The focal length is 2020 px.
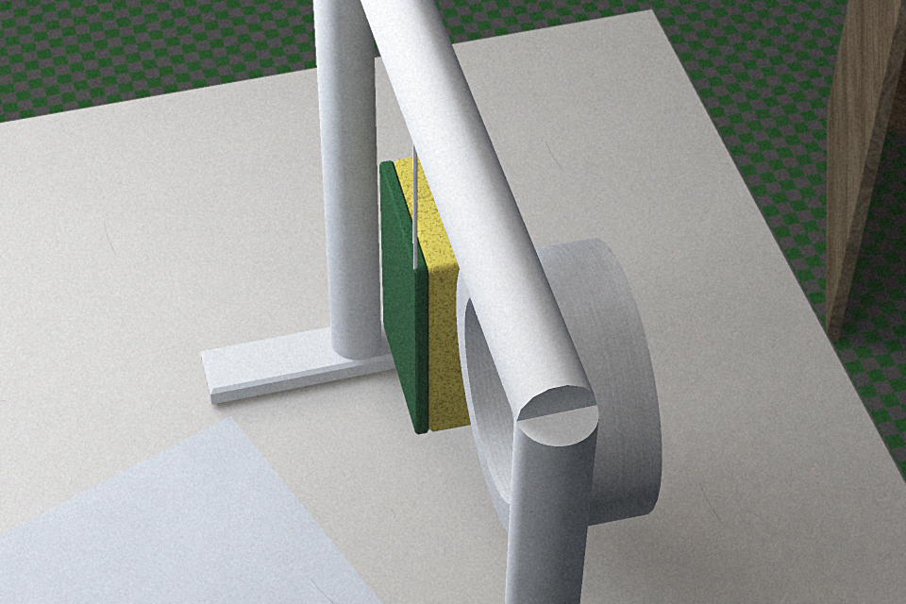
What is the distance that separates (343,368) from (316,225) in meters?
0.116

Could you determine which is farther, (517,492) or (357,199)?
(357,199)

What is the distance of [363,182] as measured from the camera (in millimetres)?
953

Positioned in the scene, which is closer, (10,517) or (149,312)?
(10,517)

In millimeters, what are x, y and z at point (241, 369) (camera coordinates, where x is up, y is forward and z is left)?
(-35, 1040, 109)

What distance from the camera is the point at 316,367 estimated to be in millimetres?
1041

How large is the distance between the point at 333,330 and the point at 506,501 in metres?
0.320

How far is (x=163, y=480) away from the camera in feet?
3.300

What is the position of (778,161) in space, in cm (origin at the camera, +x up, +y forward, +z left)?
(17.4, 251.1, -40.5)

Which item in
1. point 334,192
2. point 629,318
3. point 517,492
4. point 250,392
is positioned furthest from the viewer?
point 250,392

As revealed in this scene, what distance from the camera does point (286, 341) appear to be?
1053 mm

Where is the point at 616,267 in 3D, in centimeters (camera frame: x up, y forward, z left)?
(1.2, 70.3, -5.7)

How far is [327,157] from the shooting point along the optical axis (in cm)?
94.3

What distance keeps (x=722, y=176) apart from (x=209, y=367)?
1.054 ft

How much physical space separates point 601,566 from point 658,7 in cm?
182.6

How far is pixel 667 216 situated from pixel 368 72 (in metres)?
0.284

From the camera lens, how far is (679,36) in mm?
2671

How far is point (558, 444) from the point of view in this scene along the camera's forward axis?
618 mm

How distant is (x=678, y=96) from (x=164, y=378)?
36.1 cm

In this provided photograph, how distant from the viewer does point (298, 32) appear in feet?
8.754

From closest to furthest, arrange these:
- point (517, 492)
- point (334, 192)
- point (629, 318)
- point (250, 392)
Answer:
point (517, 492) → point (629, 318) → point (334, 192) → point (250, 392)

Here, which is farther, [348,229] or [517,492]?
[348,229]

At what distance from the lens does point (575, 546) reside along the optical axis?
0.662 meters
